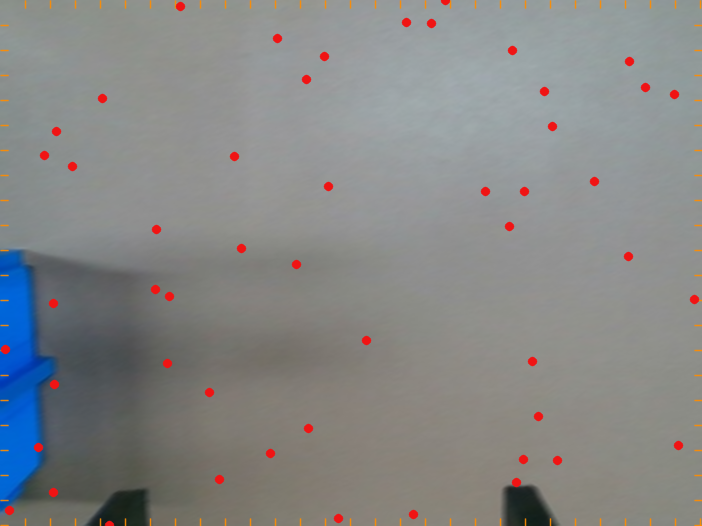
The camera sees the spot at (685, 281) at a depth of 618 millimetres.
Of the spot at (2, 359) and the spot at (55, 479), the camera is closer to the spot at (2, 359).
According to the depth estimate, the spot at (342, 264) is 624 millimetres from the camera.
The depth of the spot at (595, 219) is 610 millimetres.
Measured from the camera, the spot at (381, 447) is 656 millimetres away.
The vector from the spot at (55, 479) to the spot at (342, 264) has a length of 404 millimetres.
